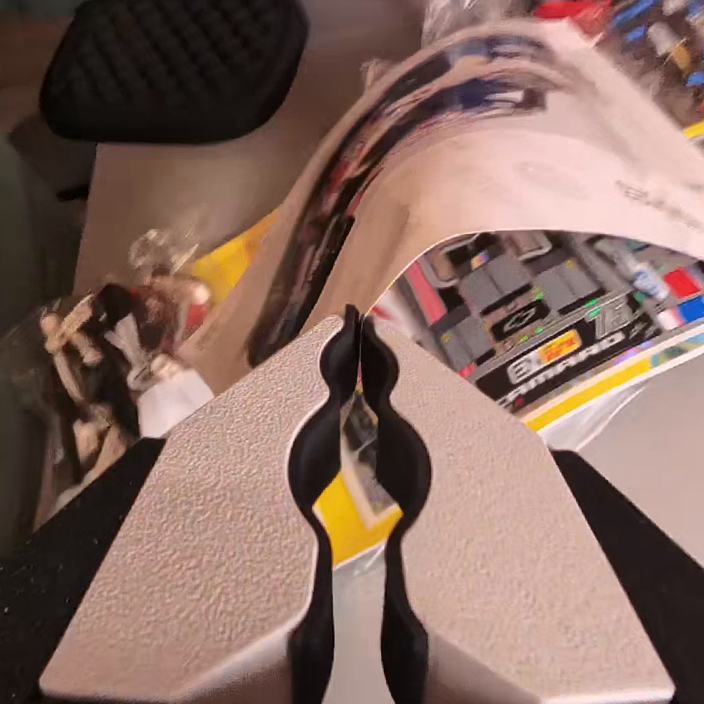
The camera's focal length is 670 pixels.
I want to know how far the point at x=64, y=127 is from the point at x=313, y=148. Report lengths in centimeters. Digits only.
17.6
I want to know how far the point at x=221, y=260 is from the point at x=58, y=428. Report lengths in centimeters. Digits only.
12.6
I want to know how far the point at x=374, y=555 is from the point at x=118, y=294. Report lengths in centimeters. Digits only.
18.2
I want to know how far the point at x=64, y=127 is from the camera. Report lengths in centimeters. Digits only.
45.4
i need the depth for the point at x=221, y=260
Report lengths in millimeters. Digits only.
374
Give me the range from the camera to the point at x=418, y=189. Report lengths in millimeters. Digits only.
233
